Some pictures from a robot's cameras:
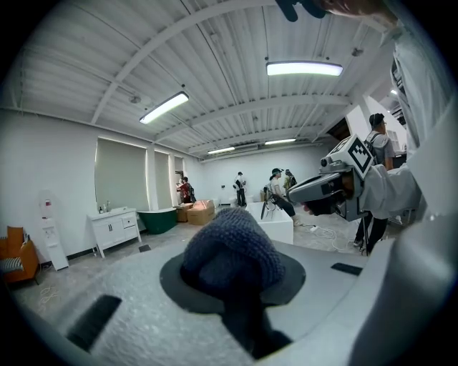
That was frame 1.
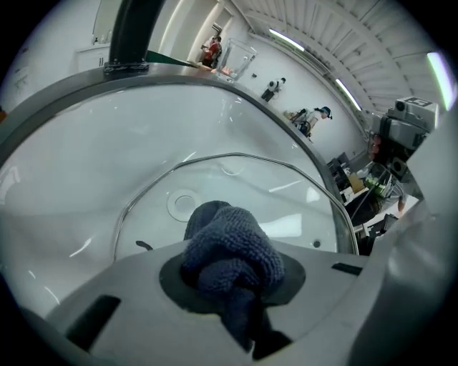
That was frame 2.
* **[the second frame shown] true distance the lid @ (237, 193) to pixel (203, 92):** 0.2m
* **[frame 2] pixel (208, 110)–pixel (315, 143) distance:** 4.4m
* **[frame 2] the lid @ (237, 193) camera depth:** 0.2m
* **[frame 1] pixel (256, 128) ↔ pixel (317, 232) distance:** 3.2m
